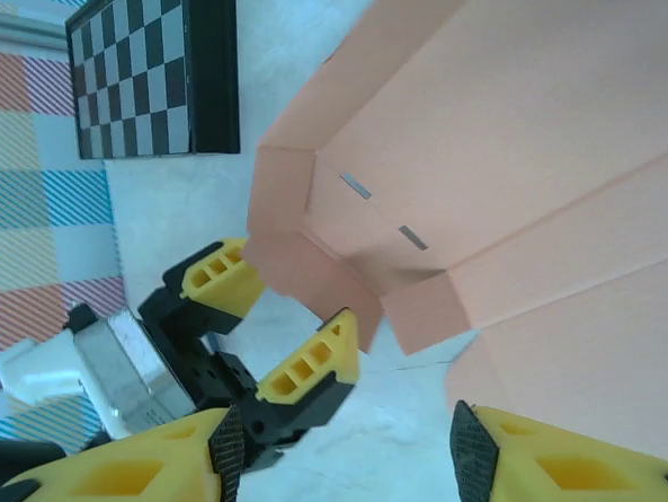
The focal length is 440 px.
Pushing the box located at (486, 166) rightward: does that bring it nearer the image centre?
no
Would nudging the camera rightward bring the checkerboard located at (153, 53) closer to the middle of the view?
no
